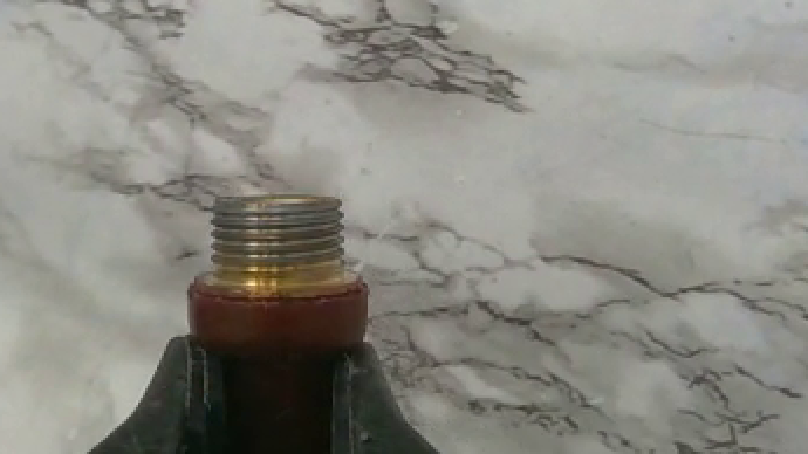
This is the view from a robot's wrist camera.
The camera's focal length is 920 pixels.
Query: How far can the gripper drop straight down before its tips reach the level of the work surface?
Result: Around 0.118 m.
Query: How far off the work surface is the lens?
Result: Around 0.257 m.
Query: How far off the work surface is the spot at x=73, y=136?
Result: Around 0.000 m.
